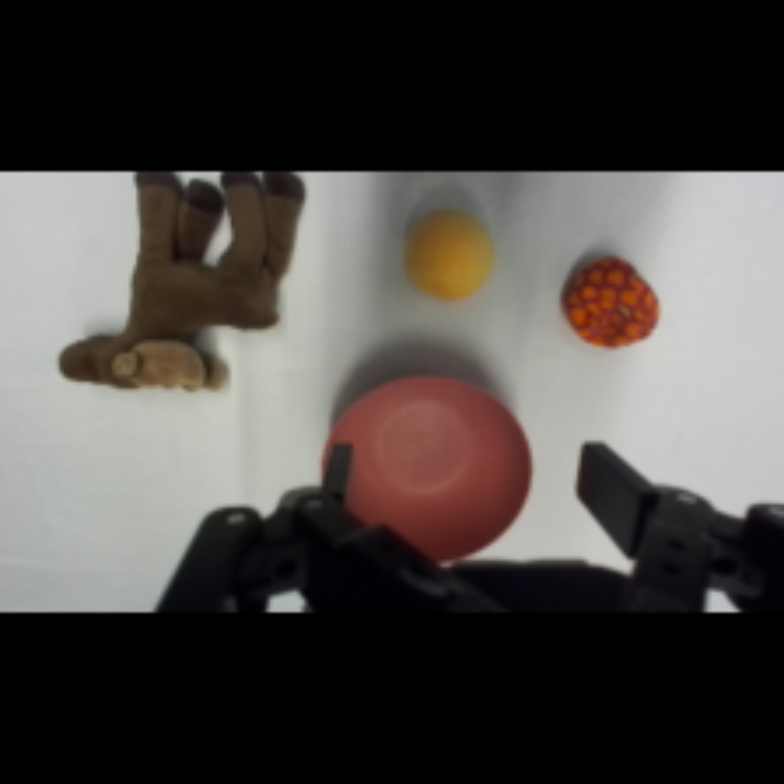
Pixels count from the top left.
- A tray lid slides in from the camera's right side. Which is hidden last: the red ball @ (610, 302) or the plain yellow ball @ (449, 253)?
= the plain yellow ball
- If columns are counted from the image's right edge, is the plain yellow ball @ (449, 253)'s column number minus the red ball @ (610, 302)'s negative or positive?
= positive
